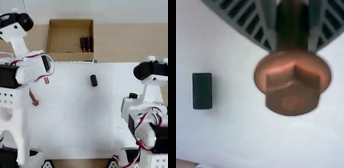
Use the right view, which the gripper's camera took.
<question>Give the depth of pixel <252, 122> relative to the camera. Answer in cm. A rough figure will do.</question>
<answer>31 cm.</answer>
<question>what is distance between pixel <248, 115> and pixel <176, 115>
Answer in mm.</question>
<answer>128 mm.</answer>
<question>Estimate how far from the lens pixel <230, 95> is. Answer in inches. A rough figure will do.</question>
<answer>12 in.</answer>
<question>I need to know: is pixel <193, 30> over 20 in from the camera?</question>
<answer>No.</answer>
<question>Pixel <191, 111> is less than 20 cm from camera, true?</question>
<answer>No.</answer>
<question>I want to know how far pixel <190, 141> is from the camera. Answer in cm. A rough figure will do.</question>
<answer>27 cm.</answer>
